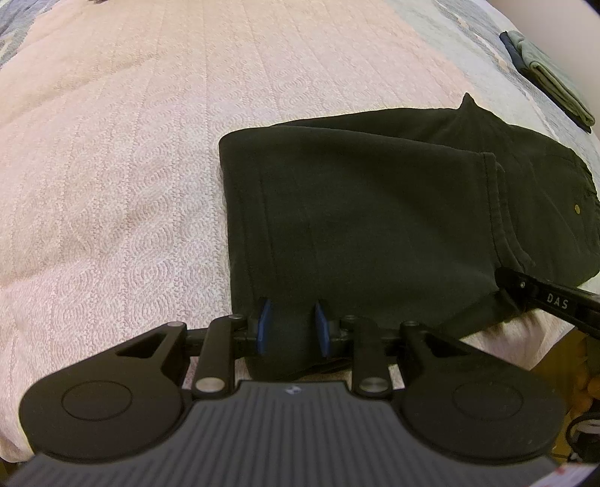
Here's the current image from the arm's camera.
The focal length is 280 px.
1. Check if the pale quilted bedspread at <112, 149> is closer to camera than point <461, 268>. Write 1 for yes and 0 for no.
0
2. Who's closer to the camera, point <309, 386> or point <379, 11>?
Of point <309, 386> and point <379, 11>, the shallower in depth is point <309, 386>.
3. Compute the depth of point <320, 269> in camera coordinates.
From the viewpoint of this photo, point <320, 269> is 16.7 cm away.
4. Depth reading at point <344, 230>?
Along the camera's viewing axis, point <344, 230> is 17.9 cm out.
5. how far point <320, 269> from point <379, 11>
The direct distance between point <320, 269> and point <379, 11> works out to 58.1 cm.
